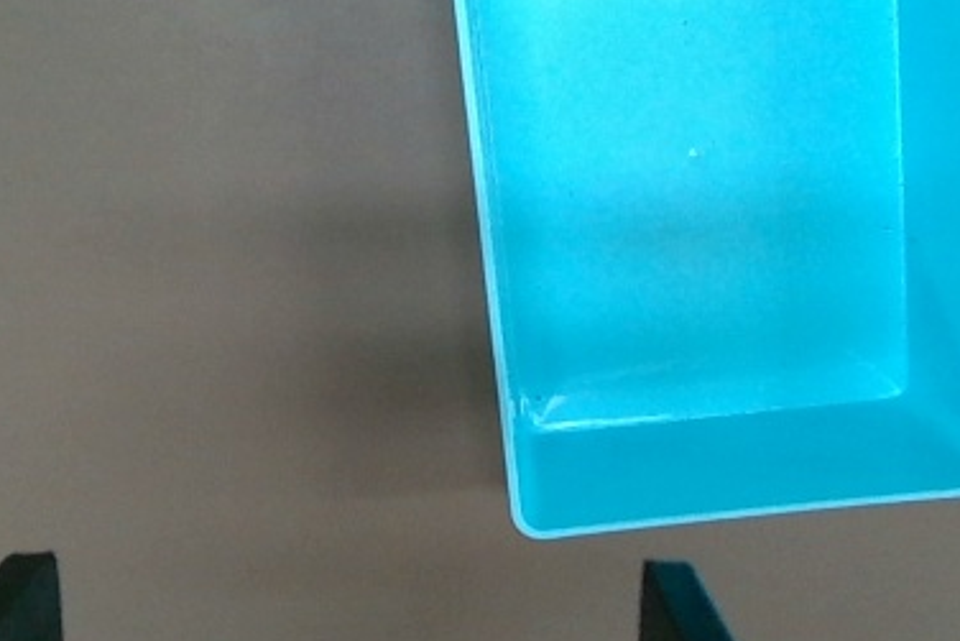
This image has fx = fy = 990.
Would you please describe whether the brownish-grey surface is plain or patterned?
Plain, with soft shadows
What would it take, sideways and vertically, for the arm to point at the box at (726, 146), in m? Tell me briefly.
Jog 0.176 m to the right and 0.059 m up.
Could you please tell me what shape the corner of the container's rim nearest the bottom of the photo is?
Rounded
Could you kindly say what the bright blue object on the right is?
It is an empty open-topped container, like a plastic bin or tray.
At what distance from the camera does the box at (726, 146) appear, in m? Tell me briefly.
Roughly 0.529 m from the viewpoint.
